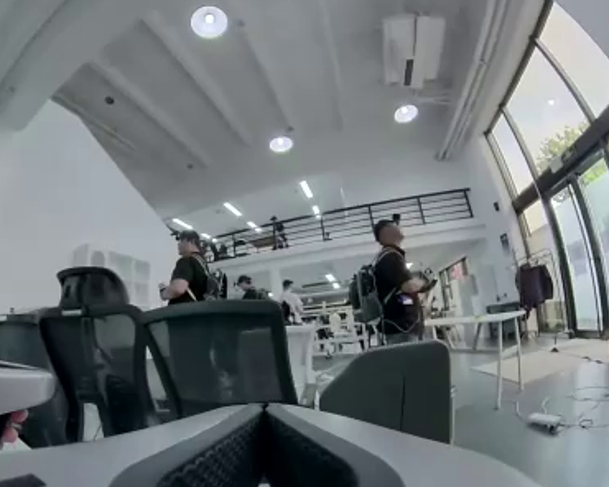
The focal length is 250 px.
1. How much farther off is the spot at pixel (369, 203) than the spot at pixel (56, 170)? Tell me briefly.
The spot at pixel (369, 203) is 3.87 m farther back.
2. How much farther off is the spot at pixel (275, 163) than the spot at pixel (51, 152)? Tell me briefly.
The spot at pixel (275, 163) is 4.10 m farther back.
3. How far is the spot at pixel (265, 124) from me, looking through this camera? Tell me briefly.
It's roughly 5.37 m from the lens.
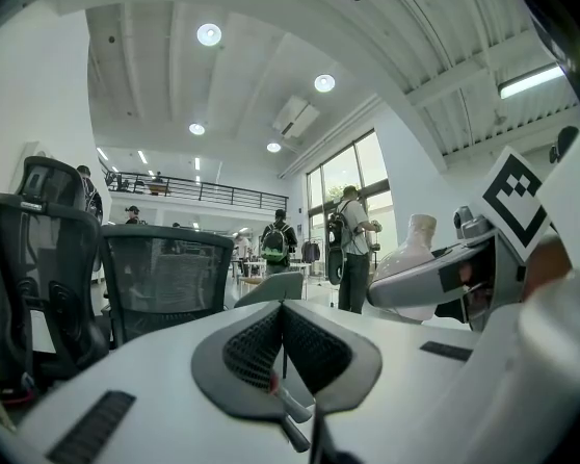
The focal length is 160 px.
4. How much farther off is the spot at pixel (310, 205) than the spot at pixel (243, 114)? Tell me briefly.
The spot at pixel (310, 205) is 2.06 m farther back.
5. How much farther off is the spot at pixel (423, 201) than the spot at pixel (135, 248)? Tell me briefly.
The spot at pixel (423, 201) is 2.38 m farther back.
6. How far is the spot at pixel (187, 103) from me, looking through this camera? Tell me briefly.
It's roughly 3.27 m from the lens.
